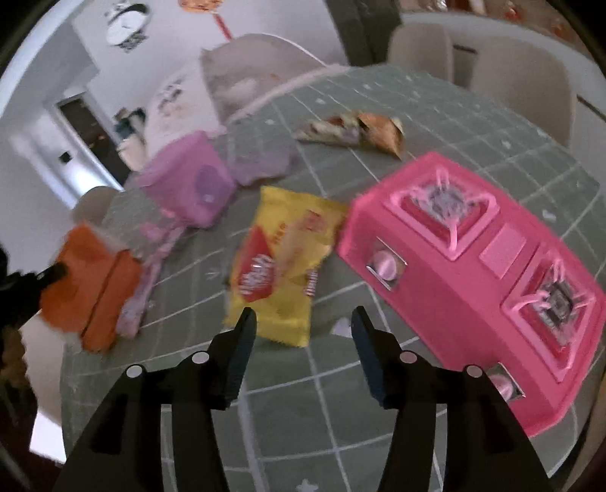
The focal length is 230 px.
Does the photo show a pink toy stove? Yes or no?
yes

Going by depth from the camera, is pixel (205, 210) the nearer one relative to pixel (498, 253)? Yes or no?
no

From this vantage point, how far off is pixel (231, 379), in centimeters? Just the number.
7.1

